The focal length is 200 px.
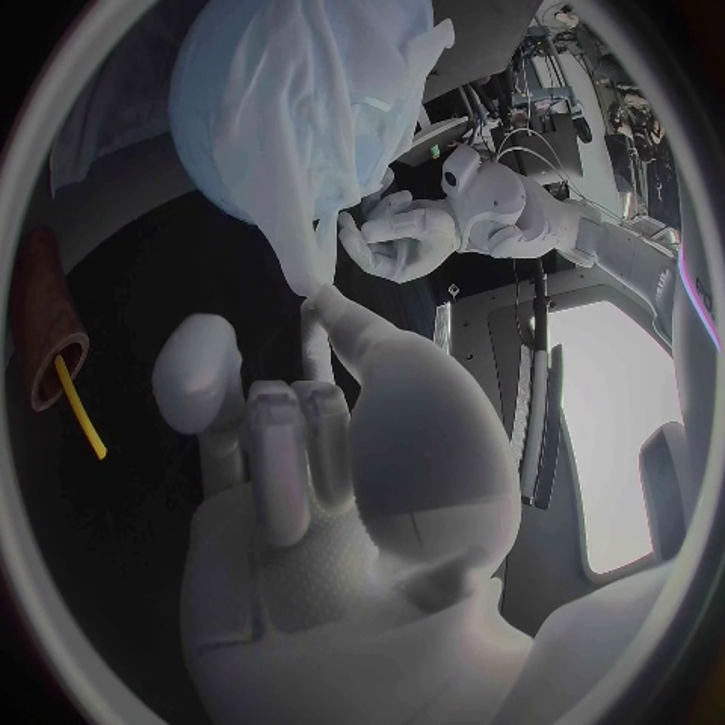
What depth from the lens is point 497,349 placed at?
201.5 cm

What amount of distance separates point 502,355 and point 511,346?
154 mm

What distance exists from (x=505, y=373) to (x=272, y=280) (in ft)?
7.175

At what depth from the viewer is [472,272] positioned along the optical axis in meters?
2.674

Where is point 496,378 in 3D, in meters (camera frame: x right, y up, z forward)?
(1.451, -0.139, 1.837)

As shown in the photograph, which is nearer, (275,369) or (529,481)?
(529,481)

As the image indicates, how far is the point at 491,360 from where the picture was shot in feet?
6.539

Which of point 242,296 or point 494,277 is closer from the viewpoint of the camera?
point 242,296

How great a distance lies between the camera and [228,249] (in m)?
0.534

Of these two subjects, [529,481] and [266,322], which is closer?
[529,481]

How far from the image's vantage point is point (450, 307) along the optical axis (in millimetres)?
2989

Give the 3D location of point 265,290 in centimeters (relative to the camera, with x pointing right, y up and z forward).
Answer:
(-32.0, 19.7, 64.6)

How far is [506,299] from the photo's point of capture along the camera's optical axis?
235.7 centimetres

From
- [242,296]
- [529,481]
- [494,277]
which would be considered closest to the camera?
[529,481]

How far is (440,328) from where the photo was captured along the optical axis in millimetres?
2803

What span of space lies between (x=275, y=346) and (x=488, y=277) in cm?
311.7

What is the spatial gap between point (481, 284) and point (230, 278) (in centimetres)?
324.7

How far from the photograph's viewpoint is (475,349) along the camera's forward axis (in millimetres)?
2225

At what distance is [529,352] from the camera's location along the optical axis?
0.497 m

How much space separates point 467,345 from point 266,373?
239.8cm

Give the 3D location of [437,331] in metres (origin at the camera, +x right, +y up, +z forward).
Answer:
(1.163, 0.352, 2.813)

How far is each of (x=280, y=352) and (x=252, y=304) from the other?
164 mm

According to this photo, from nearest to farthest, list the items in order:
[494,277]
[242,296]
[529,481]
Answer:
[529,481] → [242,296] → [494,277]
